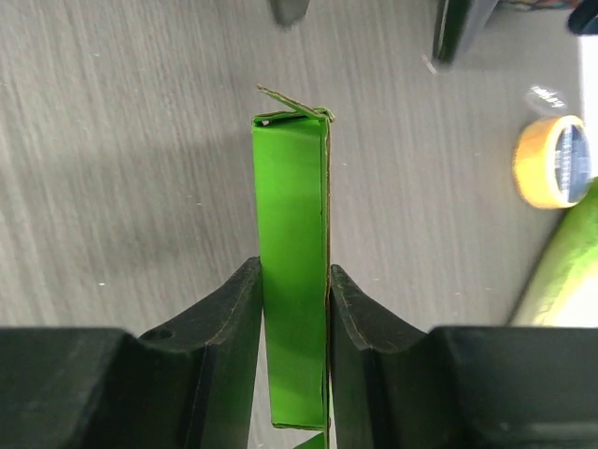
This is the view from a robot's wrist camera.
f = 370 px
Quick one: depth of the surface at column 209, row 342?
roughly 6.5cm

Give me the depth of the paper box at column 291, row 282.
roughly 12.8cm

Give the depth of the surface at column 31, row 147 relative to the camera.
roughly 19.5cm

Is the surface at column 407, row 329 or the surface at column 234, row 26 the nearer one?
the surface at column 407, row 329

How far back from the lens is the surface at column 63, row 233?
roughly 20.4cm

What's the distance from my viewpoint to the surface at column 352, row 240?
roughly 31.2cm

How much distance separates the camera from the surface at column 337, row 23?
roughly 29.4cm

